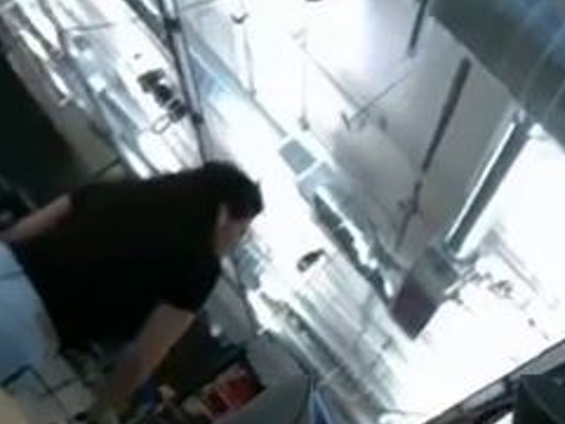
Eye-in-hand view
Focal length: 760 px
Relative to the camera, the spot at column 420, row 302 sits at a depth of 4.87m.
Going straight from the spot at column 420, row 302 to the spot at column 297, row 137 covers 1.37m.
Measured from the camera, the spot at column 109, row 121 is 5.17m away.
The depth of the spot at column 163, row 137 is 5.22m.
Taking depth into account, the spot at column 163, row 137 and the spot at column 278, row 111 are 0.78m apart.
